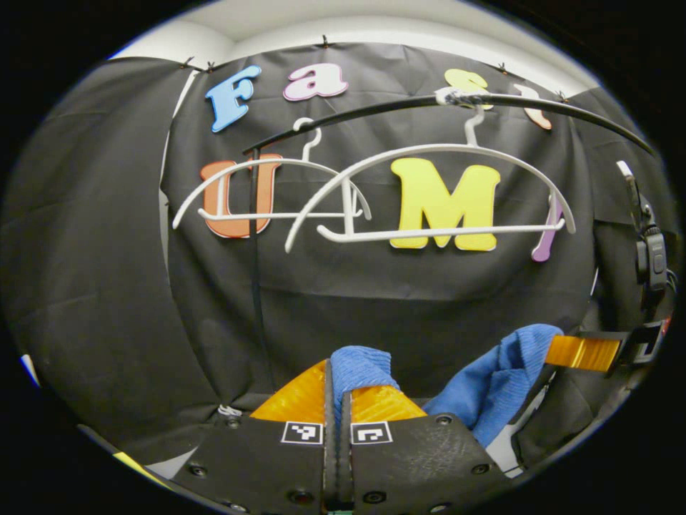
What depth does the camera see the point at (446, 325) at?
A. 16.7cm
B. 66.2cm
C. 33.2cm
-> B.
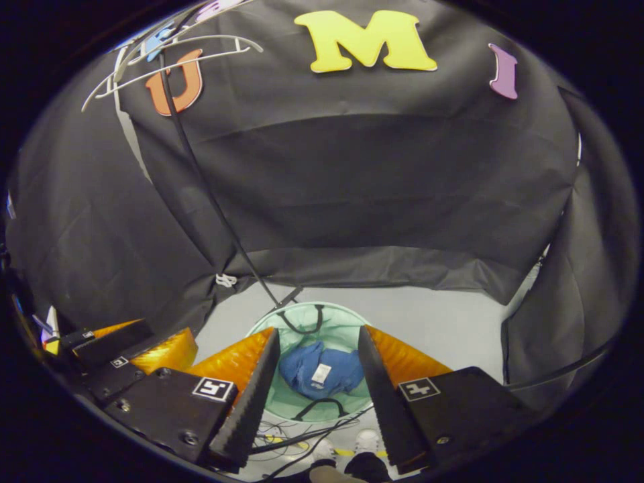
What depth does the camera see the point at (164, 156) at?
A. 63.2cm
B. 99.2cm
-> A.
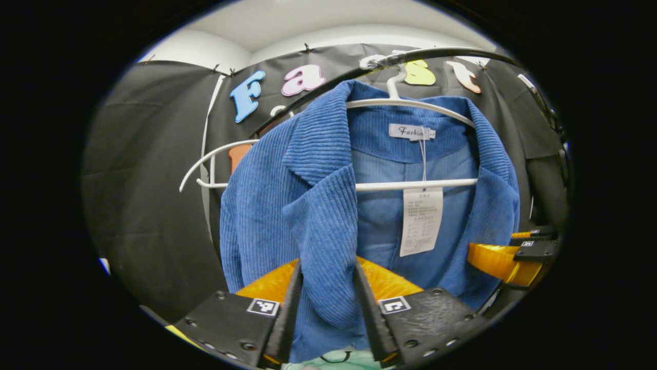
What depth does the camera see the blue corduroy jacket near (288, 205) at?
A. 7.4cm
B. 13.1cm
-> B.
